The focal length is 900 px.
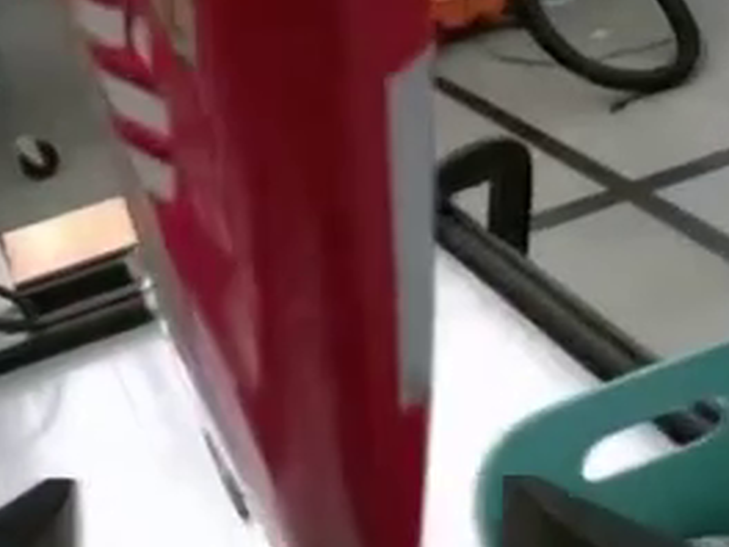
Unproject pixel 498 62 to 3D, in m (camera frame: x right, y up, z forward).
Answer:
(0.395, 0.652, 2.991)

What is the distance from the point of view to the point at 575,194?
7.553 feet

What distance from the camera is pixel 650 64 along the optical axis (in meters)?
2.823

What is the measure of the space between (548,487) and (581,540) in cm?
1.5

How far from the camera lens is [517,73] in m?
2.903

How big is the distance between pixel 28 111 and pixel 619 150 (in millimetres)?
1867

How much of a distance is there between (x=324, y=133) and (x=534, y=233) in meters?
2.128

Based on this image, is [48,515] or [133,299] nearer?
[48,515]

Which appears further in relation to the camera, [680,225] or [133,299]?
[680,225]

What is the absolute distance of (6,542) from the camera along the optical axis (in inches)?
3.03

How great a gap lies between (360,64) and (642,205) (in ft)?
7.432

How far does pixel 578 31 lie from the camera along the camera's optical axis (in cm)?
308.8

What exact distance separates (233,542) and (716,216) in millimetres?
1960

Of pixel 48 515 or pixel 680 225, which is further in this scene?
pixel 680 225

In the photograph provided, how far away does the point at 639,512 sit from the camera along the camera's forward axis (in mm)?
348

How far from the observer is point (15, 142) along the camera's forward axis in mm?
2749

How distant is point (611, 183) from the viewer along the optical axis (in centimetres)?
232.8

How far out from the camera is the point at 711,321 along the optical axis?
186.2 centimetres

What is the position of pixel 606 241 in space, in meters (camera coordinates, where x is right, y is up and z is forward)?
(0.516, 0.063, 2.113)

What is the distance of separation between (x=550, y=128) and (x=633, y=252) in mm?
632

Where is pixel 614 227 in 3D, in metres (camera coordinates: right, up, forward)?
(0.543, 0.094, 2.157)

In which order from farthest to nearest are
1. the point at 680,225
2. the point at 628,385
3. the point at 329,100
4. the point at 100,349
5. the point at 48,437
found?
the point at 680,225 → the point at 100,349 → the point at 48,437 → the point at 628,385 → the point at 329,100

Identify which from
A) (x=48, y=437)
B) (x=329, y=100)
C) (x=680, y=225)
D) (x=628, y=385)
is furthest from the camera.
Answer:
(x=680, y=225)
